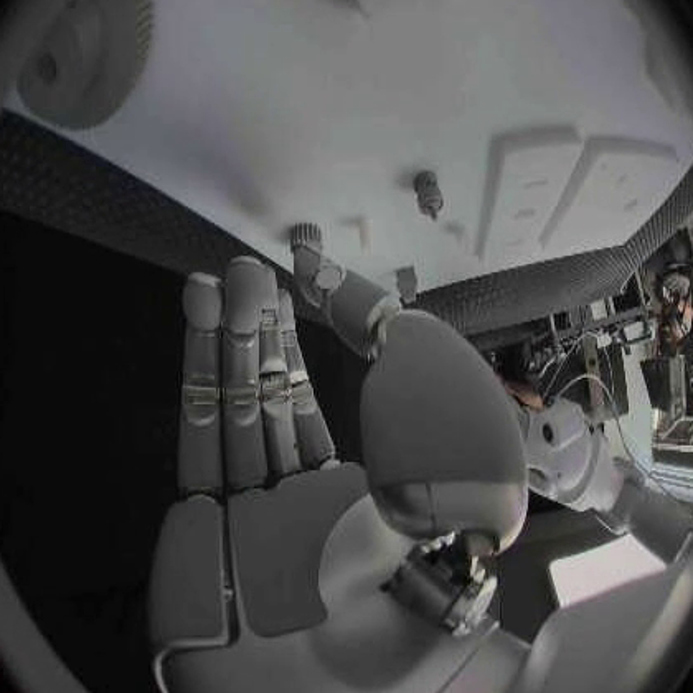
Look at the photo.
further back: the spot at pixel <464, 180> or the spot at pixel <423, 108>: spot at pixel <464, 180>
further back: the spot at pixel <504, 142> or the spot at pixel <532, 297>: spot at pixel <532, 297>
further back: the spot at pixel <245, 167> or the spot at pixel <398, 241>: spot at pixel <398, 241>
